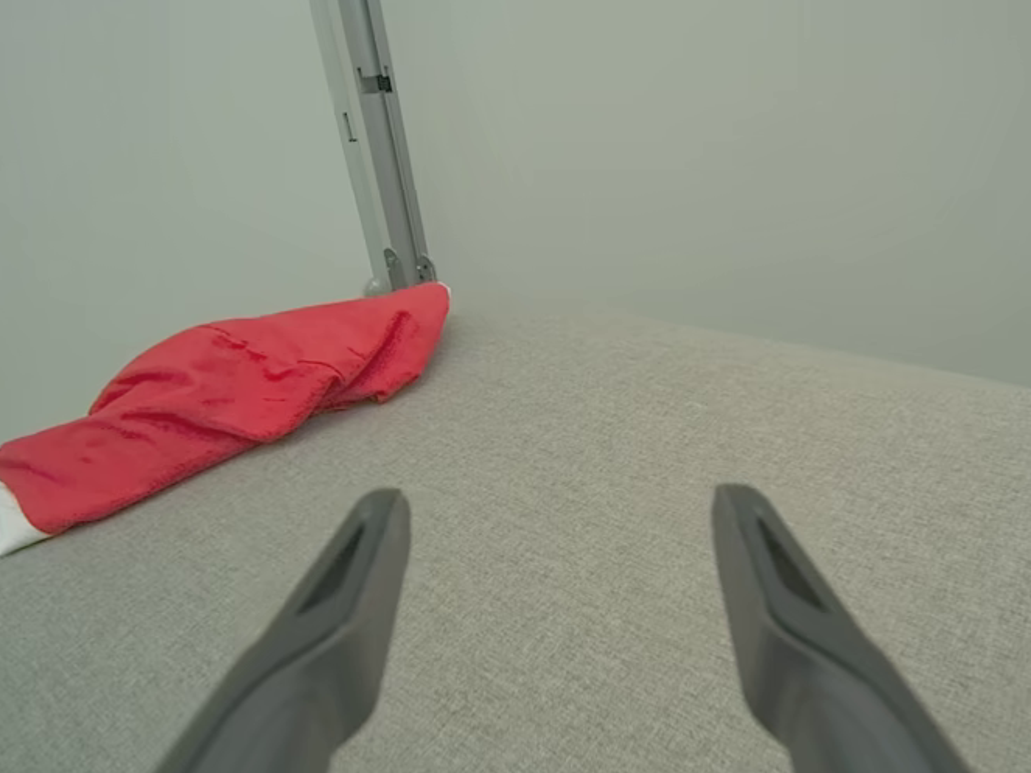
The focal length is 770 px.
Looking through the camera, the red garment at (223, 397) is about 43.7 cm away.
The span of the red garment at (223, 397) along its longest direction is 29.4 cm.
